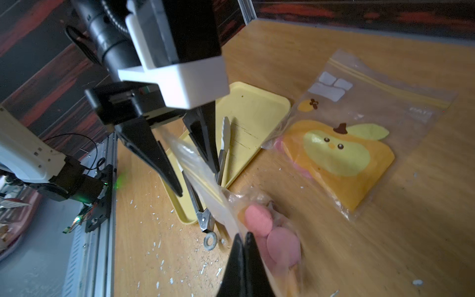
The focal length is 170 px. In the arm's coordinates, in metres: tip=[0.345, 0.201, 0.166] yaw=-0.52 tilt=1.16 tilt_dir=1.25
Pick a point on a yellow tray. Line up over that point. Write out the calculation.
Yellow tray: pixel (256, 108)
Spot straight below the gripper: (287, 262)
Error right in the picture ≈ -0.029 m
Error up in the picture ≈ 0.282 m
Picture right, in the arm's axes = (cos(yaw), sin(yaw)) = (cos(-0.52), sin(-0.52)) = (0.868, -0.497)
Picture up, in the arm's axes = (-sin(yaw), cos(yaw)) = (0.497, 0.868)
Move = error right × picture right + error up × picture up = -0.029 × (0.868, -0.497) + 0.282 × (0.497, 0.868) = (0.115, 0.259) m
New position = tip + move = (0.345, 0.201) + (0.115, 0.259) = (0.460, 0.460) m
Distance to move = √(0.115² + 0.259²) = 0.283 m
Lined up to begin with (within 0.02 m)? 0.283 ≥ 0.02, so no
